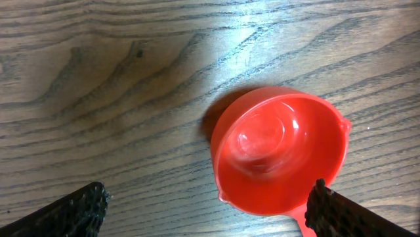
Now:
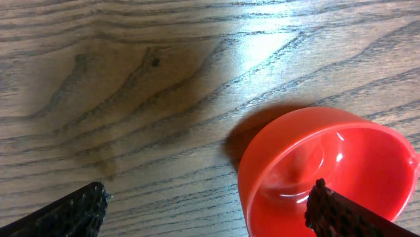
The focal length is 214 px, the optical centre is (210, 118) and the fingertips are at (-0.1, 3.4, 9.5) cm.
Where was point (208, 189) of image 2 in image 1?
[188, 164]
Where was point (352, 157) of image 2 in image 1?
[304, 126]
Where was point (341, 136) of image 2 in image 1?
[292, 108]
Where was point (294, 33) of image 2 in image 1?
[254, 28]
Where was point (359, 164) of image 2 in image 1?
[309, 131]
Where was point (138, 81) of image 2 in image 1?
[125, 70]
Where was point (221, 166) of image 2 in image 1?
[198, 143]
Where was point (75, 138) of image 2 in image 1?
[71, 121]
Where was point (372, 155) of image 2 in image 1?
[316, 122]
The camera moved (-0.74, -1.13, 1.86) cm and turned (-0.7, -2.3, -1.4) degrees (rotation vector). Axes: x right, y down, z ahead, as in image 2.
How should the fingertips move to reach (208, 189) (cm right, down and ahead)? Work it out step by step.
In image 1: (188, 164)
Lens distortion: small
Without the rotation = (188, 164) rotated by (0.7, 2.3, 1.4) degrees = (196, 161)
Parallax in y = 161 − 189 = -28 px
Pixels from centre = 161 − 118 = 43 px
Depth = (focal length × move down − pixels from centre × move ahead) ÷ parallax = (214 × (-1.13) − 43 × 1.86) ÷ (-28) = (-241.82 − 79.98) ÷ (-28) = -321.8 ÷ (-28) = 11.5 cm
Right of the camera = (x − centre x) × depth ÷ focal length = (208 − 210) × 11.5 ÷ 214 = -0.1 cm
Down from the camera = (y − centre y) × depth ÷ focal length = (189 − 118) × 11.5 ÷ 214 = 3.8 cm
Offset = (right, down, depth) − fingertips = (-0.1, 3.8, 11.5) − (-0.1, 3.4, 9.5) = (0.0, 0.4, 2.0) cm
If I closed now, would that point be between the fingertips? no
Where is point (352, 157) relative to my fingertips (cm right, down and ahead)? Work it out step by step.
In image 1: (304, 126)
Lens distortion: small
Without the rotation = (304, 126) rotated by (0.7, 2.3, 1.4) degrees = (314, 126)
Parallax in x = 314 − 352 = -38 px
Pixels from centre = 314 − 210 = 104 px
Depth = (focal length × move right − pixels from centre × move ahead) ÷ parallax = (214 × (-0.74) − 104 × 1.86) ÷ (-38) = (-158.36 − 193.44) ÷ (-38) = -351.8 ÷ (-38) = 9.3 cm
Right of the camera = (x − centre x) × depth ÷ focal length = (352 − 210) × 9.3 ÷ 214 = 6.2 cm
Down from the camera = (y − centre y) × depth ÷ focal length = (157 − 118) × 9.3 ÷ 214 = 1.7 cm
Offset = (right, down, depth) − fingertips = (6.2, 1.7, 9.3) − (-0.1, 3.4, 9.5) = (6.3, -1.7, -0.2) cm
If I closed now, would that point be between the fingertips? no
